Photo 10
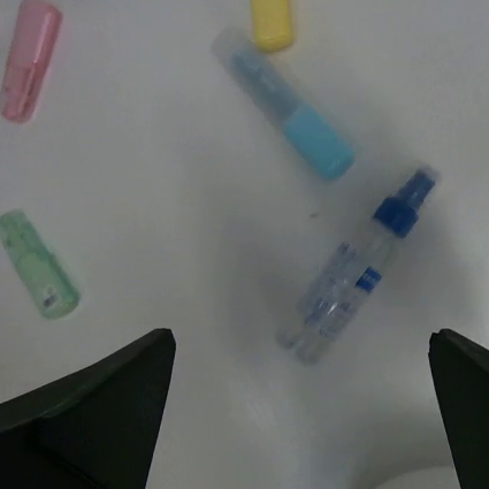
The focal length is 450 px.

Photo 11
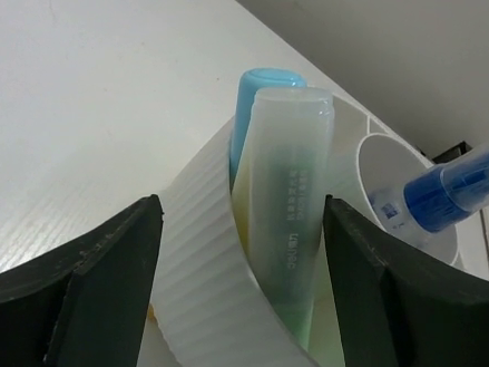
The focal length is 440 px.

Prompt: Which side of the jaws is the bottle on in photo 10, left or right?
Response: Right

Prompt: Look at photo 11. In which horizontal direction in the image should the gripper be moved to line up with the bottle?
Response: Right

